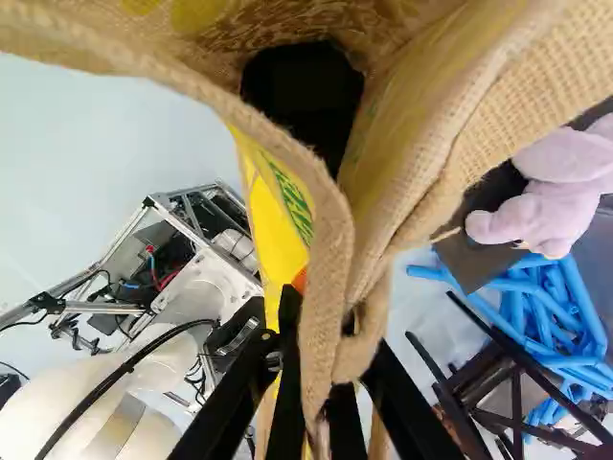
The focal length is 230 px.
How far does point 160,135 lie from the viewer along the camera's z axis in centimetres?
104.4

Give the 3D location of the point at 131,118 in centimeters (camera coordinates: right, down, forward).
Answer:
(-83.5, -54.8, 101.4)

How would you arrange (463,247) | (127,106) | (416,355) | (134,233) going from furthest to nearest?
(416,355) → (127,106) → (134,233) → (463,247)

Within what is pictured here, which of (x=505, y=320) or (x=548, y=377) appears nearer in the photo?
(x=548, y=377)

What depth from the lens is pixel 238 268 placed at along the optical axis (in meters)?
0.60

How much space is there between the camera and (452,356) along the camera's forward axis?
1.55 m

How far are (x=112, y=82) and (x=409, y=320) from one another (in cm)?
194.3

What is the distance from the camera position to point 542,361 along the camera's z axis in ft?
4.10

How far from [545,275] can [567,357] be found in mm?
517

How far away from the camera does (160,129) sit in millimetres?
1037

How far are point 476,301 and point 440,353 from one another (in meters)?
0.54

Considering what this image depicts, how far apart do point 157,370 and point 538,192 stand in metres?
0.78

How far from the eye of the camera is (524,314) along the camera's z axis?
4.444ft

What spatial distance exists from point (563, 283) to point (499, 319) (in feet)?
1.27

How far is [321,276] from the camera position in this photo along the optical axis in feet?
0.28

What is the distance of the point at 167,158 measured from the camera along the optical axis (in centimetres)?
107.4

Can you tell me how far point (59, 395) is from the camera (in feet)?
0.85

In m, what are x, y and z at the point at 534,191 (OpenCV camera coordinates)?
(0.429, -0.094, 0.439)

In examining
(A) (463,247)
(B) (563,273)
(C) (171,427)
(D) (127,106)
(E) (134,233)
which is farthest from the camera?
(B) (563,273)

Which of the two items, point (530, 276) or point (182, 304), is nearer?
point (182, 304)

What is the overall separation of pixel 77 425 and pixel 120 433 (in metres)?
0.05

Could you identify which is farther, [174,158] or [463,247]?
[174,158]

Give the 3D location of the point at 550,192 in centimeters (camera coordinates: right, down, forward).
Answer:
(43.7, -8.8, 41.5)
